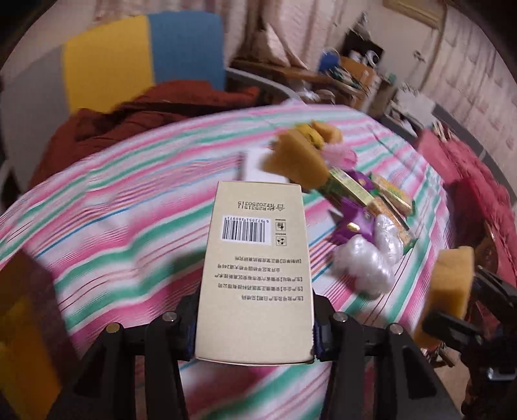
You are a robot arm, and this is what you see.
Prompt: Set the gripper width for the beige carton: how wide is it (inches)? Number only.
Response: 2.0

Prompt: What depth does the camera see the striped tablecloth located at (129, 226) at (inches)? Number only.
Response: 7.6

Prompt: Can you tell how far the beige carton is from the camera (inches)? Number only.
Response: 3.6

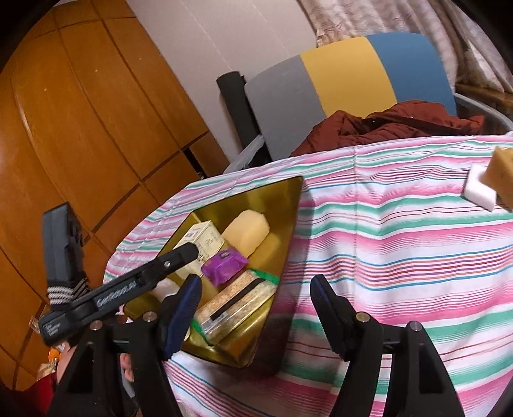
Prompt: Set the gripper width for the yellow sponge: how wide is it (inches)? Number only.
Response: 2.7

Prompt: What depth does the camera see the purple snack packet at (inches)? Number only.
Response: 10.5

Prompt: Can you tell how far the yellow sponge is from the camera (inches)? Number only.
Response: 11.6

